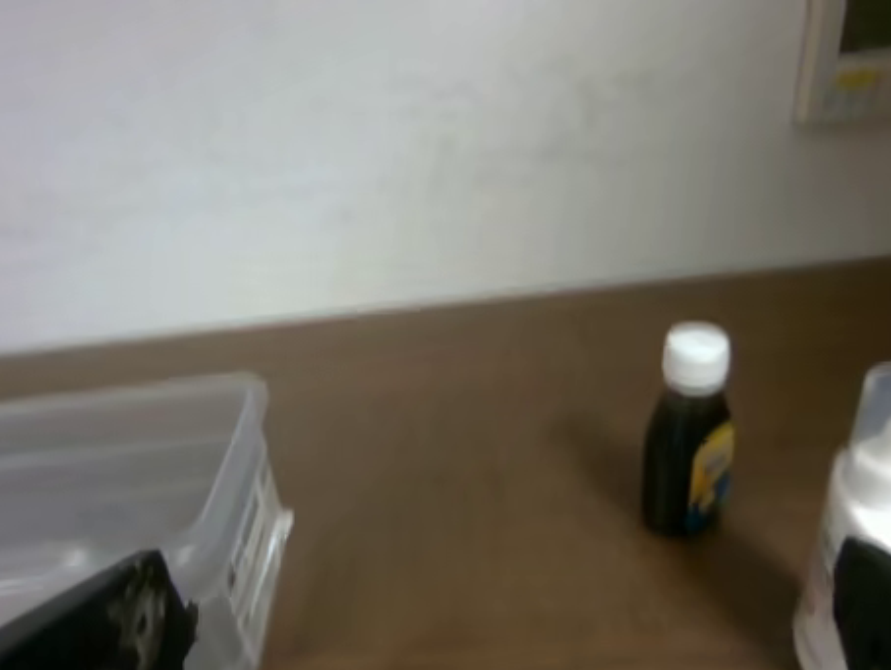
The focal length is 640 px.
Question: Which way, left or right, should you tell someone standing in front of the camera and facing it to turn so the white cap at (699, 346) is straight ahead?
Answer: left

Question: An arm moving in from the image's left side grabs the first object it reaches horizontally. Which is it, the white cap at (699, 346) or the white spray bottle at (890, 470)?
Answer: the white cap

Question: If you crop this photo from the bottom edge upward, is the white spray bottle at (890, 470) the last of the two to be cut away, compared with the white cap at (699, 346)?
Answer: no

